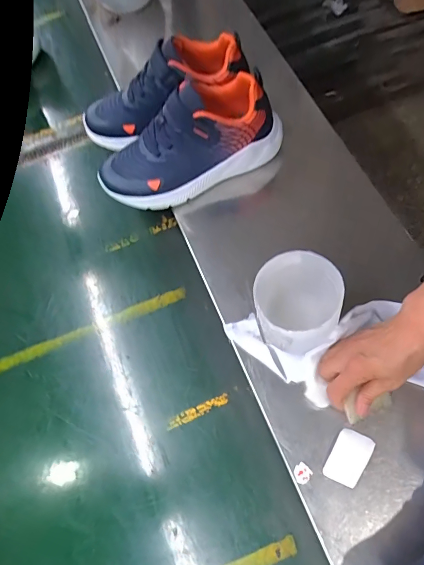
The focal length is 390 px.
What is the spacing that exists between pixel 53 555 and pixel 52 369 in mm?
223

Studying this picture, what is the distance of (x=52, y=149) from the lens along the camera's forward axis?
0.73m

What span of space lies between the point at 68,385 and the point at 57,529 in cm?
17.1

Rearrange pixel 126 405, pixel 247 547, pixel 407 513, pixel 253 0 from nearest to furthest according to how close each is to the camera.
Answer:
pixel 407 513 → pixel 247 547 → pixel 126 405 → pixel 253 0

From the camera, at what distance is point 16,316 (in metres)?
0.59

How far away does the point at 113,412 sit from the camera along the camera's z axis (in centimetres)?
49.7

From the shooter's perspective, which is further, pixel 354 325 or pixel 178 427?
pixel 178 427

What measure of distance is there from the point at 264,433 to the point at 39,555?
11.17 inches

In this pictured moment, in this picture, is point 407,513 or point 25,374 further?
point 25,374

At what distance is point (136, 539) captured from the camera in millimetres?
419

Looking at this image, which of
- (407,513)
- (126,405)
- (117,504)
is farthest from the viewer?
(126,405)

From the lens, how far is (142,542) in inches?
16.40

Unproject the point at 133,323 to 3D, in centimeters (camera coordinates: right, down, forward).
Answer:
(-10.1, 6.4, 55.1)

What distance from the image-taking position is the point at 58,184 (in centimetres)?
68.7

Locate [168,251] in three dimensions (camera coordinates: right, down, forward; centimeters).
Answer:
(-5.6, -3.5, 59.4)

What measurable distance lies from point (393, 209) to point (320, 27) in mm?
604

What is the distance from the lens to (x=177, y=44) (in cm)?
59.5

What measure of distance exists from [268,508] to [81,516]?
0.22 metres

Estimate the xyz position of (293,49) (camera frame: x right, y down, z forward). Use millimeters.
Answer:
(285, -740, 1401)

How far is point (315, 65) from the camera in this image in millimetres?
1453

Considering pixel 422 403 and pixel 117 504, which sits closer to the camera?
pixel 422 403

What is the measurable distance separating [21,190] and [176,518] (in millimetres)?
550

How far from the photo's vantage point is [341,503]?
35.9 centimetres
